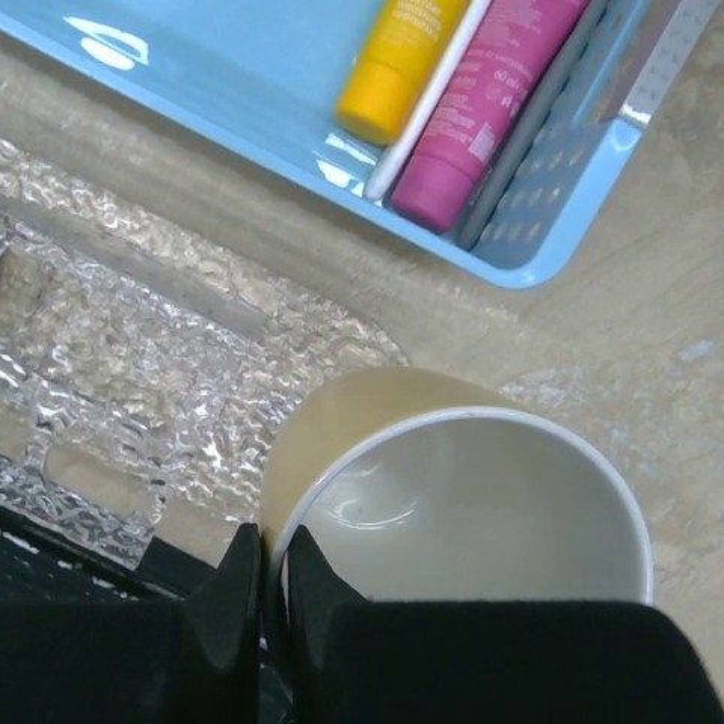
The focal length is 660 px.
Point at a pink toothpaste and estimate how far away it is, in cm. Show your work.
Location: (460, 119)
Endpoints: (450, 80), (513, 118)
Span in the image = √((513 − 450)² + (118 − 80)²) = 74 px
Actual span ≈ 3.0 cm
Distance = focal length × actual span / span in the image = 660 × 3.0 / 74 = 26.8 cm
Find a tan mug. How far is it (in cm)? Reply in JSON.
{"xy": [460, 504], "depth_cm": 18.5}
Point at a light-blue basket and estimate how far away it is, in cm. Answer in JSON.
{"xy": [237, 64], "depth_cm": 28.3}
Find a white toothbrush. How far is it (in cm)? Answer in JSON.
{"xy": [397, 151], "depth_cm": 27.3}
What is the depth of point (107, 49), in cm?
28.2
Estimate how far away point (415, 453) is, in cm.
19.4
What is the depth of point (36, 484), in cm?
31.9
